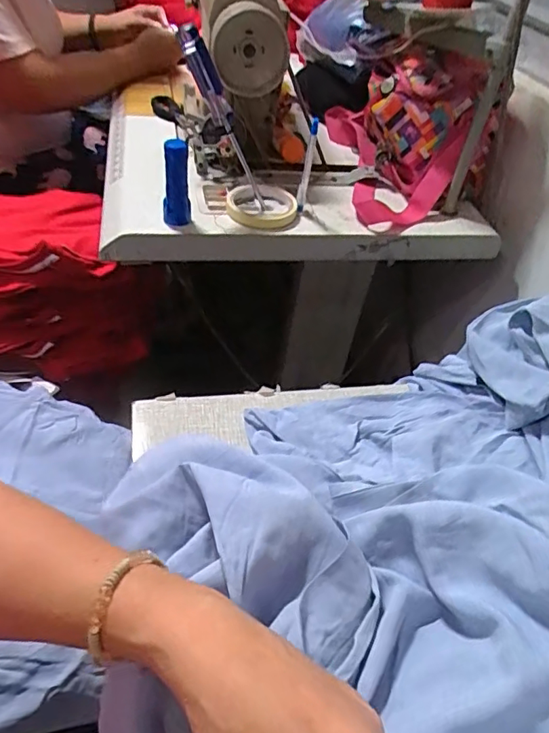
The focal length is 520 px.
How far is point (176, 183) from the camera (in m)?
0.59
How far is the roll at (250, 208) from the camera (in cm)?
69.1
